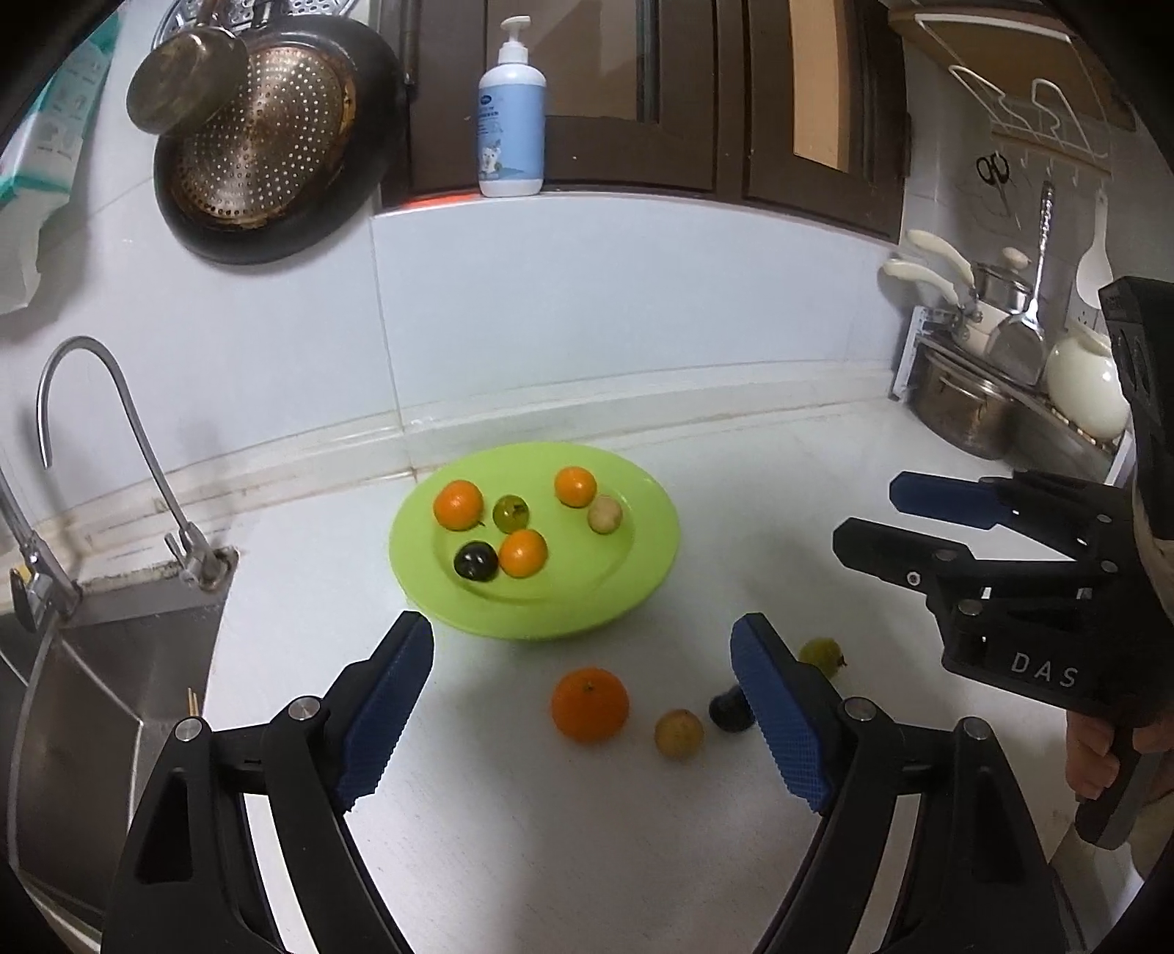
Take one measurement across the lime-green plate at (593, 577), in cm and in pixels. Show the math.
True span: about 21.1 cm
Edges: (390, 541), (678, 541)
Span in pixels = 678 - 390 = 288 px
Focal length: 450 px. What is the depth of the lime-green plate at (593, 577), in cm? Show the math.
Distance = focal length * true span / span in pixels = 450 * 21.1 / 288 = 33.0 cm
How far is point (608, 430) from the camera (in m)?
0.467
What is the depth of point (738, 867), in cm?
15.4
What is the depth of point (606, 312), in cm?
40.6
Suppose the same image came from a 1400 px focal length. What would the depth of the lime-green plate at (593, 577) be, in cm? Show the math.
Distance = focal length * true span / span in pixels = 1400 * 21.1 / 288 = 102.6 cm
